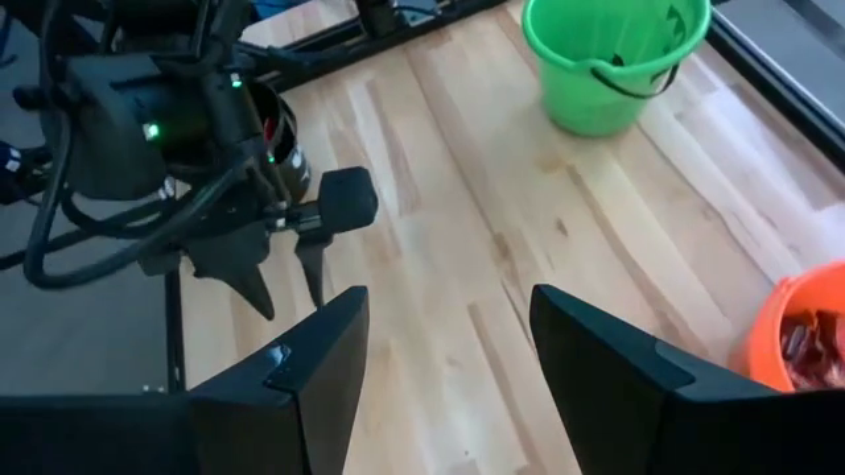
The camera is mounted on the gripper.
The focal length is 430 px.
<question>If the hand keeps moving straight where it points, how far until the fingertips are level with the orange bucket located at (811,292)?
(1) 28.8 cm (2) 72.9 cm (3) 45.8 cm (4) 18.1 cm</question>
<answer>4</answer>
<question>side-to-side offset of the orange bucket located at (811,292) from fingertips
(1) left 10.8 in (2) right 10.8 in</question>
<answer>2</answer>
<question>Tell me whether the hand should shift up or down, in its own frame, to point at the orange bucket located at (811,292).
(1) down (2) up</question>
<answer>1</answer>
